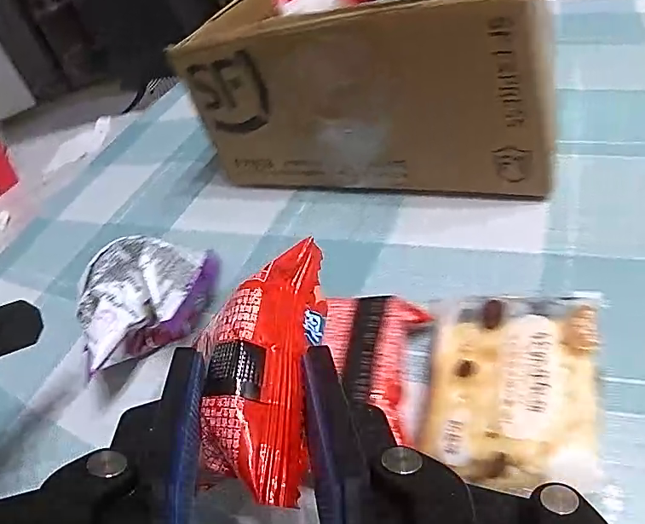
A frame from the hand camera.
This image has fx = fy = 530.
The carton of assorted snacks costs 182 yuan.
Q: what depth is the crumpled silver-and-purple bag at (140, 299) at
Give it in cm.
A: 21.9 cm.
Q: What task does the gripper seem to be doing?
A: Picking up a snack packet
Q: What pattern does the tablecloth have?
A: It has a checked pattern of pale blue-green and white.
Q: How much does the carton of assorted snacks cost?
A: 182 yuan
Q: What depth would a depth sensor at the camera report for the red snack packet at (264, 371) in cm?
A: 12.4 cm.
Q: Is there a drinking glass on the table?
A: No, there isn't.
